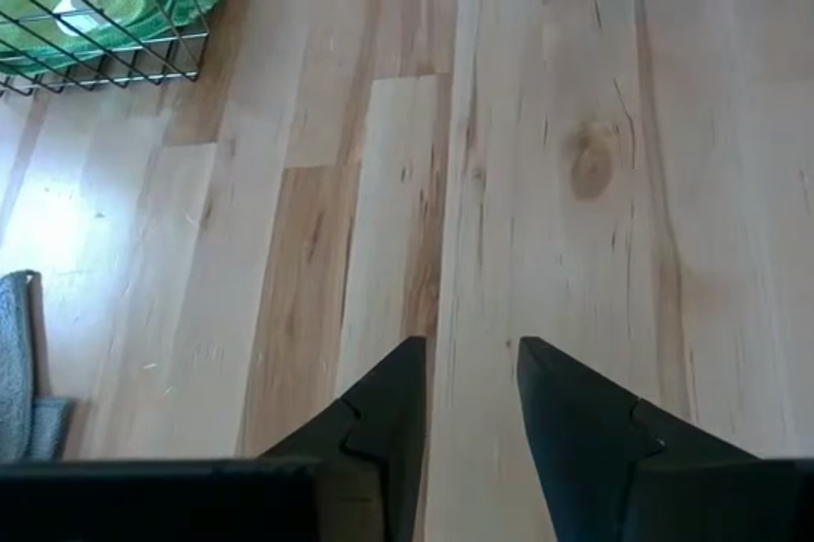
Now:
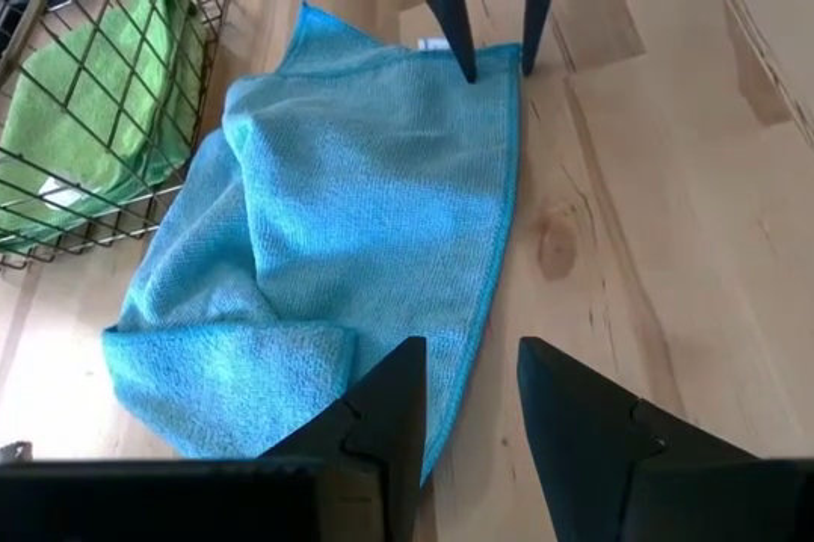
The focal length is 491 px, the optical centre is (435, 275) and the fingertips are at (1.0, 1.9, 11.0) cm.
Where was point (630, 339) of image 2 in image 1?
[646, 268]
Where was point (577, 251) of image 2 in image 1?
[613, 173]
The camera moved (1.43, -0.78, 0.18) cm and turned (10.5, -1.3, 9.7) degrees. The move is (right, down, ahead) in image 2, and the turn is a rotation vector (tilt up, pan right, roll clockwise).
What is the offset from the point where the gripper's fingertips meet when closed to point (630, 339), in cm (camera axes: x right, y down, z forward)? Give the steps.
In image 1: (646, 268)
Lens distortion: small
Corrected for the turn = (646, 268) rotated by (-10.5, 1.3, -9.7) degrees = (664, 321)
Parallax in x = 664 - 630 = 34 px
Pixels from centre = 664 - 435 = 229 px
Depth = (focal length * move right - pixels from centre * move ahead) / parallax = (491 * 1.43 - 229 * 0.18) / 34 = (702.13 - 41.22) / 34 = 660.91 / 34 = 19.4 cm
Right of the camera = (x - centre x) * depth / focal length = (630 - 435) * 19.4 / 491 = 7.7 cm
Down from the camera = (y - centre y) * depth / focal length = (339 - 275) * 19.4 / 491 = 2.5 cm
Offset = (right, down, depth) - fingertips = (7.7, 2.5, 19.4) - (1.0, 1.9, 11.0) = (6.7, 0.6, 8.4) cm
Would the fingertips close on that exact spot? no
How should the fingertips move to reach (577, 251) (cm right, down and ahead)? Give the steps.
In image 1: (613, 173)
Lens distortion: small
Corrected for the turn = (613, 173) rotated by (-10.5, 1.3, -9.7) degrees = (609, 235)
Parallax in x = 609 - 577 = 32 px
Pixels from centre = 609 - 435 = 174 px
Depth = (focal length * move right - pixels from centre * move ahead) / parallax = (491 * 1.43 - 174 * 0.18) / 32 = (702.13 - 31.32) / 32 = 670.81 / 32 = 21.0 cm
Right of the camera = (x - centre x) * depth / focal length = (577 - 435) * 21.0 / 491 = 6.1 cm
Down from the camera = (y - centre y) * depth / focal length = (251 - 275) * 21.0 / 491 = -1.0 cm
Offset = (right, down, depth) - fingertips = (6.1, -1.0, 21.0) - (1.0, 1.9, 11.0) = (5.1, -2.9, 10.0) cm
Would the fingertips close on that exact spot? no
